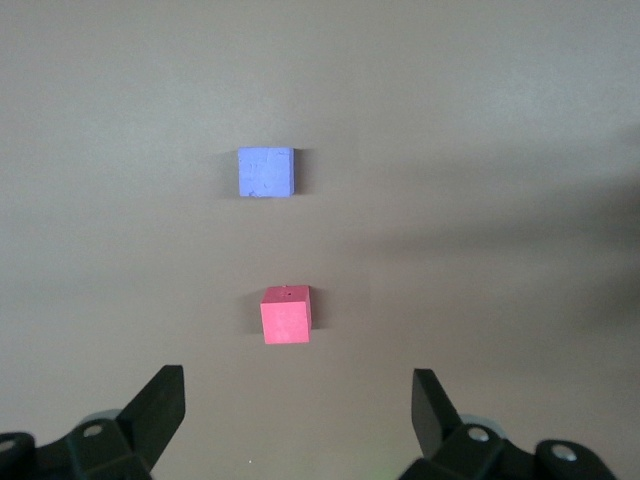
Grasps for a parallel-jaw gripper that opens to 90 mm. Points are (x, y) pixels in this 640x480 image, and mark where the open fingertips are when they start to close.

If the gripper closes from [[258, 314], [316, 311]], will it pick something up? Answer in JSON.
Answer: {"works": true}

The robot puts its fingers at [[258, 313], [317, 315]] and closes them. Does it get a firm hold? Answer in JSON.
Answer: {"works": true}

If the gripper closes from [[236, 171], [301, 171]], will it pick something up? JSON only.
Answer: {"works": true}

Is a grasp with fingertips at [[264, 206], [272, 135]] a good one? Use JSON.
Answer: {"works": true}

